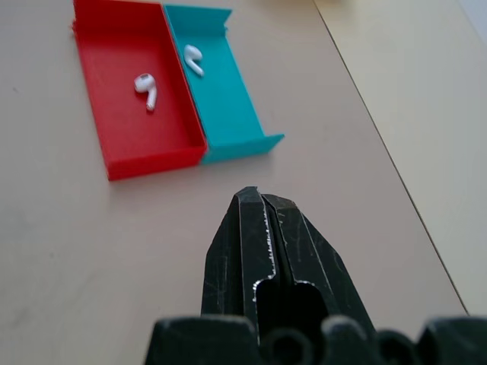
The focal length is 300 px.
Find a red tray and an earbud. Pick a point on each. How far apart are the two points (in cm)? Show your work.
Red tray: at (124, 41), depth ≈ 27.1 cm
Earbud: at (144, 83), depth ≈ 25.6 cm
Offset in the image plane ≈ 4.9 cm
Depth offset = 27.1 − 25.6 = 1.5 cm
Distance = √(offset in the image plane² + depth offset²) = √(4.9² + 1.5²) = 5.1 cm
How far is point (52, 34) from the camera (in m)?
0.256
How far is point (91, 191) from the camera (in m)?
0.219
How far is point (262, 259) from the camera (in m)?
0.062
